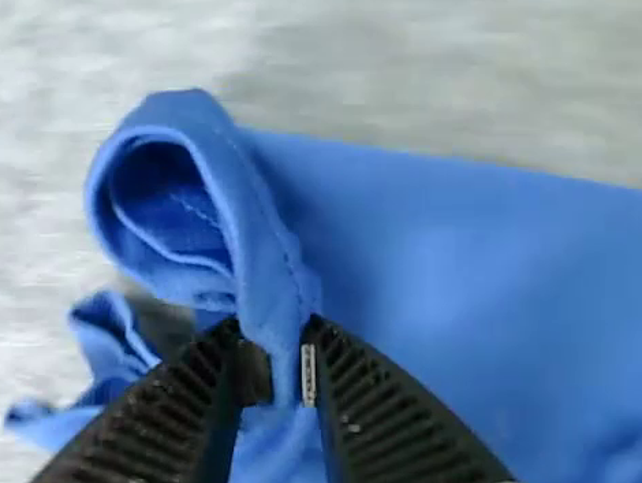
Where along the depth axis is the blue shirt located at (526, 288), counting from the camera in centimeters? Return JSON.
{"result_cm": 15.2}
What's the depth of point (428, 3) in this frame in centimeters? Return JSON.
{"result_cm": 17.3}
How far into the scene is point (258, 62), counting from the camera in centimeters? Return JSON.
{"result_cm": 17.3}
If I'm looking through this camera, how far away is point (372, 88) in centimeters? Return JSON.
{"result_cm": 17.8}
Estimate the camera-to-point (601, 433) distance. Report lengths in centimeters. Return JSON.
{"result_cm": 15.6}
